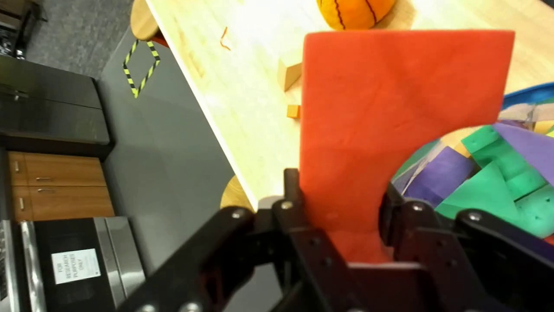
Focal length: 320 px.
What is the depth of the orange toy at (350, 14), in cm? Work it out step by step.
Physical size ≈ 10.5 cm
Endpoints: (322, 14), (385, 14)
Size in the image = 385 - 322 = 63 px
Depth = focal length × physical size / size in the image = 320 × 10.5 / 63 = 53.3 cm
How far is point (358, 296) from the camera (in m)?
0.073
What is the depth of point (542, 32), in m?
0.436
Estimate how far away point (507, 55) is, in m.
0.110
